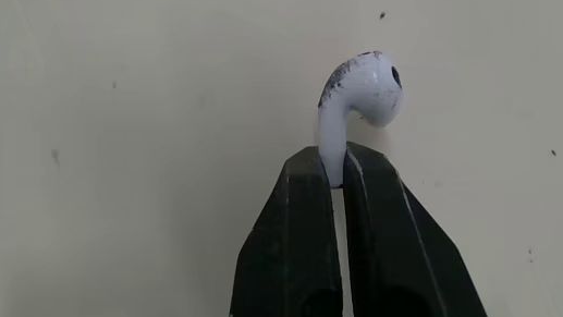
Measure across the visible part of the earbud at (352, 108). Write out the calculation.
Physical size ≈ 2.4 cm
Edges: (319, 150), (390, 61)
Apparent size = √((390 − 319)² + (150 − 61)²) = 114 px
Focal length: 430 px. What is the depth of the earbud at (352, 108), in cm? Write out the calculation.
Depth = focal length × physical size / apparent size = 430 × 2.4 / 114 = 9.1 cm
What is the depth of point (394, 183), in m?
0.076
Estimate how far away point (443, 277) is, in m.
0.062
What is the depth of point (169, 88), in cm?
10.9
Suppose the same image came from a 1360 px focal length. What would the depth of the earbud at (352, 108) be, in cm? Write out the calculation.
Depth = focal length × physical size / apparent size = 1360 × 2.4 / 114 = 28.6 cm
